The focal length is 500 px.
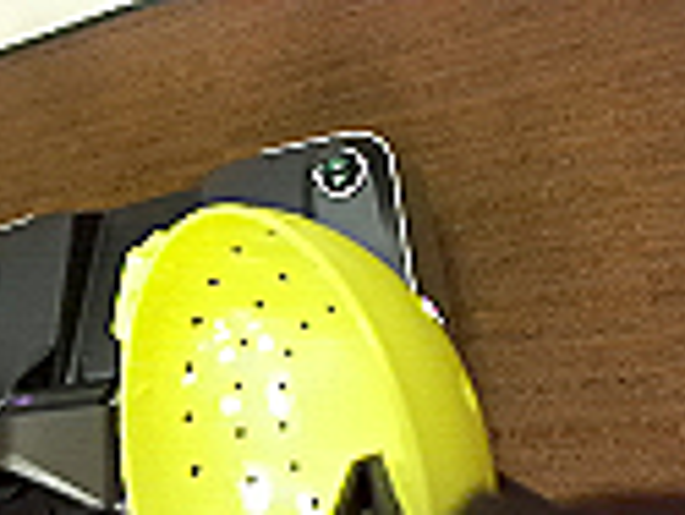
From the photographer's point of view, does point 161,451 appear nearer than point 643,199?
Yes

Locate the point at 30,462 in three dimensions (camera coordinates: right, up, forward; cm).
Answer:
(-20.7, -13.6, 32.8)

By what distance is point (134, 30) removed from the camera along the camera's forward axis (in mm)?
1080

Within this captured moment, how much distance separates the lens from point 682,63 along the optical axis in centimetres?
71.3

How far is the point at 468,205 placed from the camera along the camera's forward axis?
29.73 inches

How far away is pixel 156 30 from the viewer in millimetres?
1058

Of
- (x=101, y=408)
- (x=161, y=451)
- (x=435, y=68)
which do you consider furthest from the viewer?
(x=435, y=68)

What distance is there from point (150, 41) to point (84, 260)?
0.63 m

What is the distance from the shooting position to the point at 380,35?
866mm

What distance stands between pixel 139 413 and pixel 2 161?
3.838ft

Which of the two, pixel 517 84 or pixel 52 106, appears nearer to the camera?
pixel 517 84

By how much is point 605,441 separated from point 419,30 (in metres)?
0.70

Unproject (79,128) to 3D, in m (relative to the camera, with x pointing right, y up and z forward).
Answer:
(-0.560, 0.275, 1.055)

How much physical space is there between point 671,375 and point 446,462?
67.2cm

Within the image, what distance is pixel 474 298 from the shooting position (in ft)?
2.38

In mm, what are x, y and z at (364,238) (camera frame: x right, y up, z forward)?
(22, 19, 491)

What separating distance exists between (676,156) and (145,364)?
760 mm

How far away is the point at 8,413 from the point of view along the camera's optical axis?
427 mm

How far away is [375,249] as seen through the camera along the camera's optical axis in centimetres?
48.3

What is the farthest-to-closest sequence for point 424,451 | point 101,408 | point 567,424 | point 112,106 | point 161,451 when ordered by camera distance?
1. point 112,106
2. point 567,424
3. point 101,408
4. point 161,451
5. point 424,451

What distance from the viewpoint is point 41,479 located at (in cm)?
33.3

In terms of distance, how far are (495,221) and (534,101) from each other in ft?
0.66

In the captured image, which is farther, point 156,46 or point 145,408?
point 156,46
